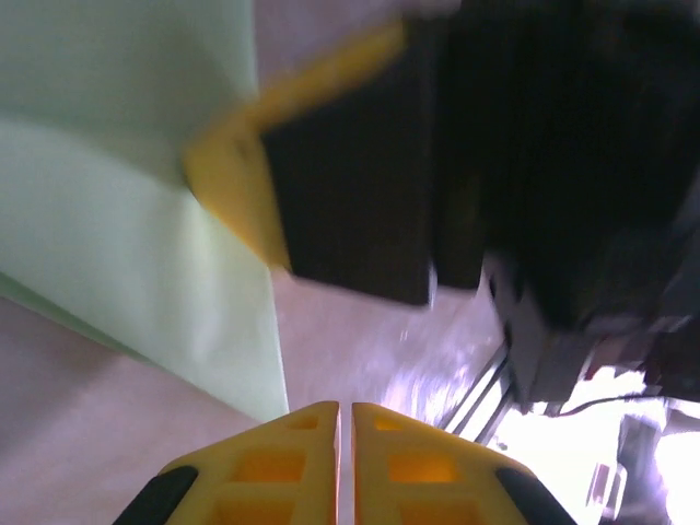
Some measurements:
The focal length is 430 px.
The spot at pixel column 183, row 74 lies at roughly 11.1 centimetres from the camera.
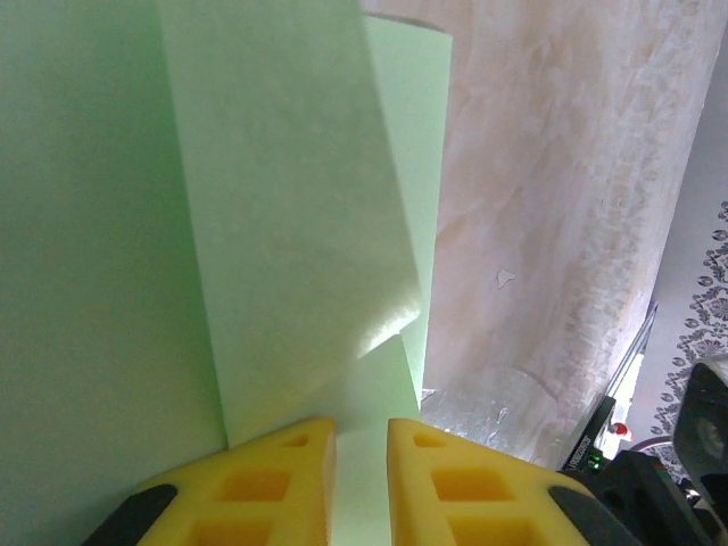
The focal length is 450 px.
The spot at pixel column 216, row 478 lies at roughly 6.7 centimetres from the camera.
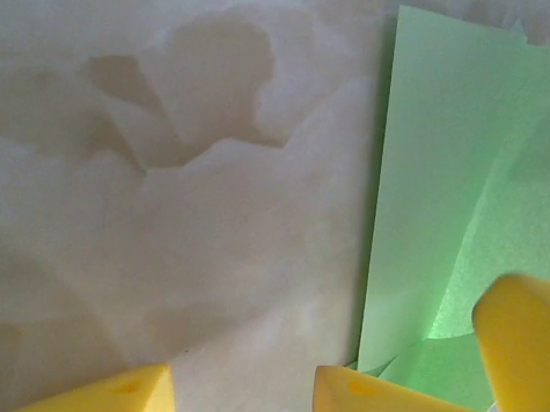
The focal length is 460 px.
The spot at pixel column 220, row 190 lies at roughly 9.4 centimetres from the camera.
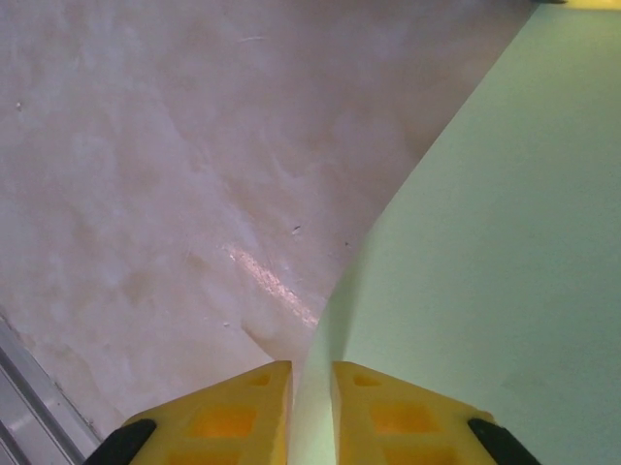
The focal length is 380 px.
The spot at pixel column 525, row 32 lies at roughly 9.4 centimetres from the camera.
